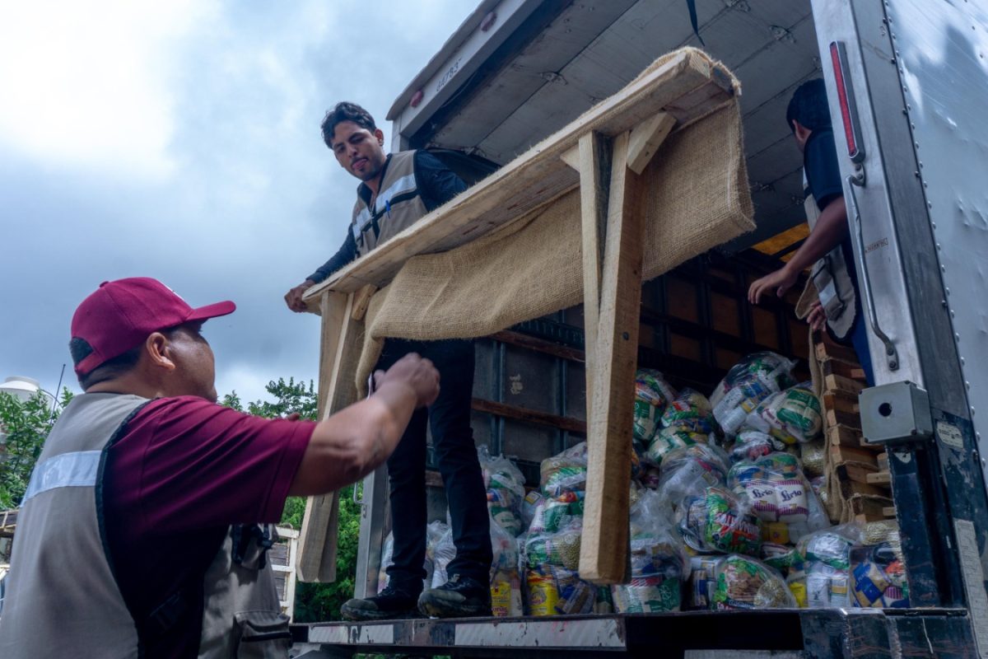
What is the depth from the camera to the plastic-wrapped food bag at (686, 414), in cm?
480.9
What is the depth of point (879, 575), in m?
2.498
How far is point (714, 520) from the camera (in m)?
3.373
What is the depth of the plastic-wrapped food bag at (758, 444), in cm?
419.5
